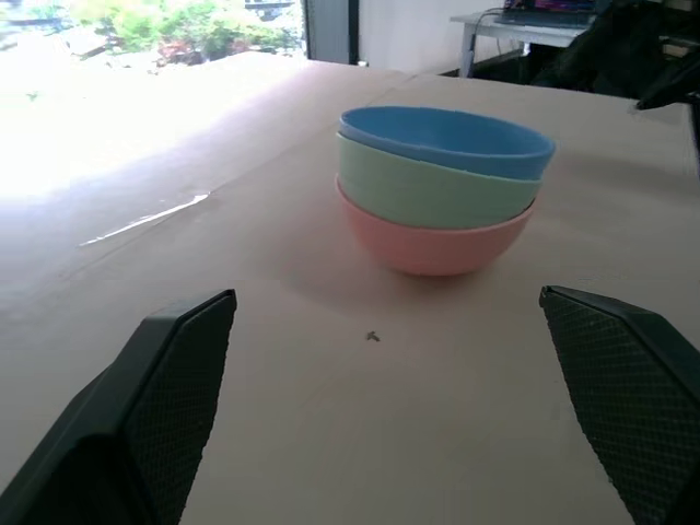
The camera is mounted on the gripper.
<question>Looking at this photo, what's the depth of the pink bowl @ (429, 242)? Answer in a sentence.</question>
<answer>It's 24.4 centimetres away.</answer>
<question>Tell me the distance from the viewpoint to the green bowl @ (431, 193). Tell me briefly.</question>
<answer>Depth: 22.9 centimetres.</answer>
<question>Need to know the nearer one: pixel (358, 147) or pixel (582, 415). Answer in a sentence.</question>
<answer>Pixel (582, 415) is in front.</answer>
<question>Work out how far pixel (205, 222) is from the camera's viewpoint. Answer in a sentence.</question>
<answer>Pixel (205, 222) sits about 34.9 centimetres away.</answer>
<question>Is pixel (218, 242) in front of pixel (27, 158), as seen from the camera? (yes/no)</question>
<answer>Yes</answer>
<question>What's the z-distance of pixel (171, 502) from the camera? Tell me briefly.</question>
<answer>6.8 centimetres from the camera.</answer>
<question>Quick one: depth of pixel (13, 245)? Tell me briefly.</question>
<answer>Looks like 32.6 centimetres.</answer>
